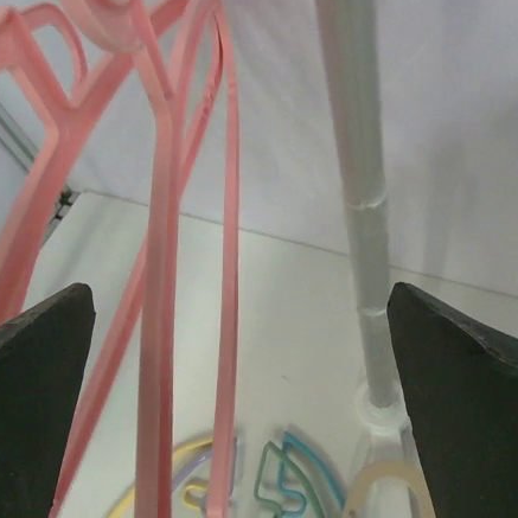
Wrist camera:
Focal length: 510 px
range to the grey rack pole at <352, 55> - 177 mm.
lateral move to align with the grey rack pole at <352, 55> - Right: 38 mm.
